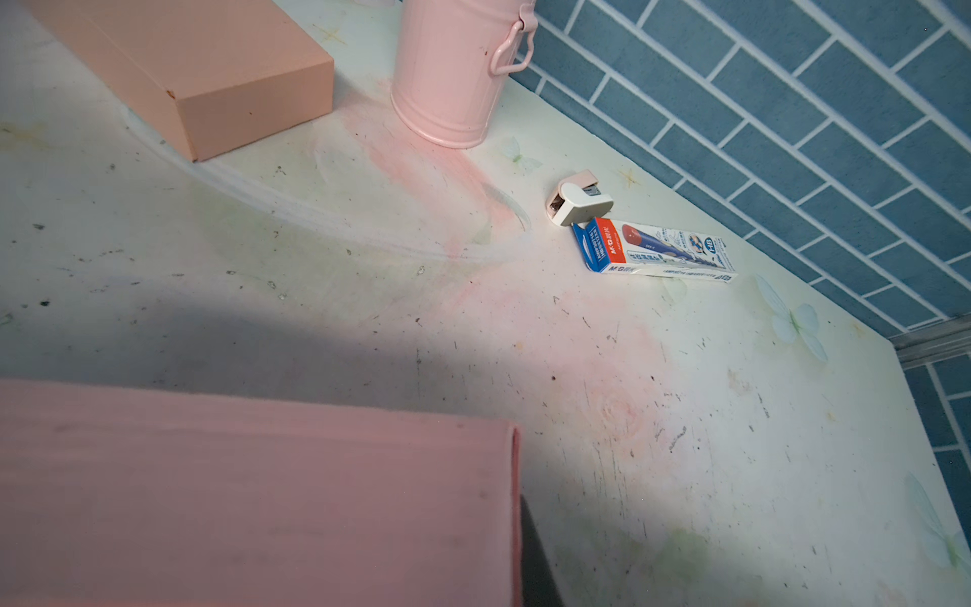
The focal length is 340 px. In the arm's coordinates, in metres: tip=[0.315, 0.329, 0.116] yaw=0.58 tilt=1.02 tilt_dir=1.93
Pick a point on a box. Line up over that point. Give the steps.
Box: pixel (217, 70)
Going straight down, the gripper lands at: (421, 518)
Offset right in the picture ≈ -0.147 m
Offset up in the picture ≈ 0.211 m
Picture right, in the arm's axes = (cos(yaw), sin(yaw)) = (cos(0.58), sin(0.58)) = (0.836, 0.548)
Picture up, in the arm's axes = (-sin(yaw), cos(yaw)) = (-0.548, 0.836)
Move = offset right × picture right + offset up × picture up = -0.147 × (0.836, 0.548) + 0.211 × (-0.548, 0.836) = (-0.239, 0.096) m
Target = tip + move = (0.315, 0.329) + (-0.239, 0.096) = (0.076, 0.425) m
Distance to move = √((-0.239)² + 0.096²) = 0.258 m
Lined up before the move (within 0.02 m)? 0.258 ≥ 0.02, so no
